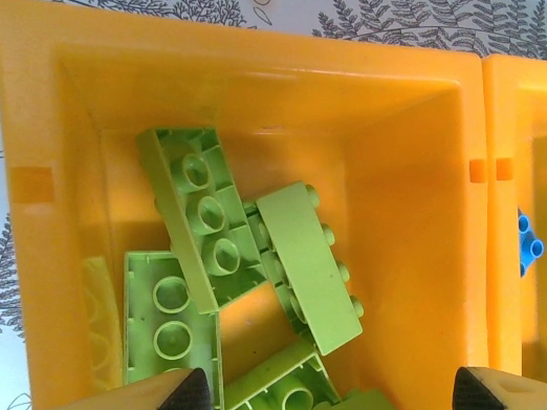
(1) If a tool sweeps the blue lego at [532, 247] leftward in the camera image, does the blue lego at [532, 247] get closer to the lime green lego at [199, 205]?
Solution: yes
(2) If you're looking at the lime green lego at [199, 205] in the image and want to look at the blue lego at [532, 247] next, which way do you shift your gaze, right or left?
Solution: right
